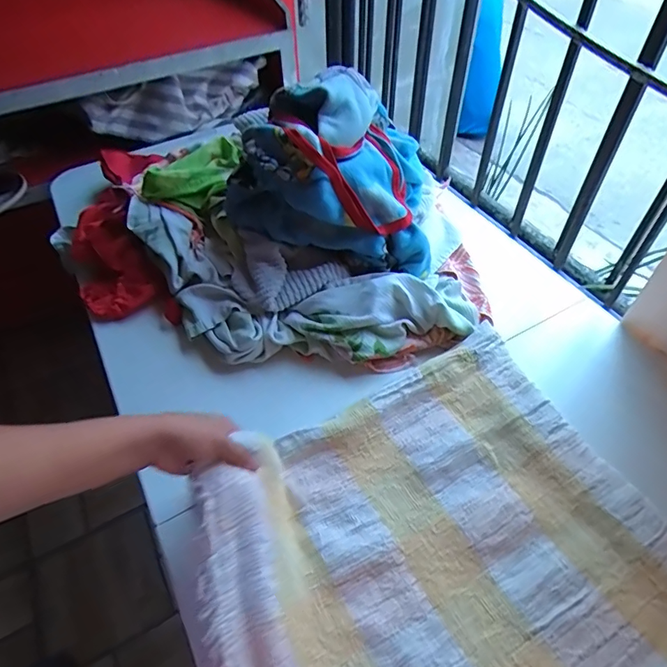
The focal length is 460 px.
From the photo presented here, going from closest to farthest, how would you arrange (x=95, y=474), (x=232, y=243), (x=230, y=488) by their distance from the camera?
(x=95, y=474), (x=230, y=488), (x=232, y=243)

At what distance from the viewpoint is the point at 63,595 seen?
1.153m

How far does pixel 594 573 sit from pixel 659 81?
1.960 feet

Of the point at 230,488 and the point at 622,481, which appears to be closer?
the point at 230,488

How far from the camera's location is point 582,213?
2.551 ft

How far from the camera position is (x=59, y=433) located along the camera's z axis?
401 mm

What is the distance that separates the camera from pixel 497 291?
0.788m

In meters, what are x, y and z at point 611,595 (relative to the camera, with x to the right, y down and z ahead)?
(0.294, 0.277, 0.491)

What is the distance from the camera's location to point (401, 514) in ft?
1.796

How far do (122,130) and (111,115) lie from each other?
3.7 cm

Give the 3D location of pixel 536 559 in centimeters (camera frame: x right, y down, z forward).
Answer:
(22.5, 25.2, 51.7)

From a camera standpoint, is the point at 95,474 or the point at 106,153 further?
the point at 106,153

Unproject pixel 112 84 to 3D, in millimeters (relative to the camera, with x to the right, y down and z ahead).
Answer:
(-508, -572, 1070)

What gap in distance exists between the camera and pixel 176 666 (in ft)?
3.381

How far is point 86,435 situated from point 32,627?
1059 millimetres

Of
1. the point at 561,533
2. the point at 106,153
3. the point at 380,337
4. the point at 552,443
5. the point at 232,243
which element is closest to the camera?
the point at 561,533

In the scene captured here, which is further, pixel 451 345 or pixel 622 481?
pixel 451 345

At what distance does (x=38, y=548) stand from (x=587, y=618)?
4.460ft

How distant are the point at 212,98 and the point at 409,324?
839mm

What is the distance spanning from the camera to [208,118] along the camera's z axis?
1.181 metres

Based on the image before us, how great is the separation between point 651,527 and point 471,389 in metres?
0.252

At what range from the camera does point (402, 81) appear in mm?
1170

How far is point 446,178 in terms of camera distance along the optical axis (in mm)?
1043
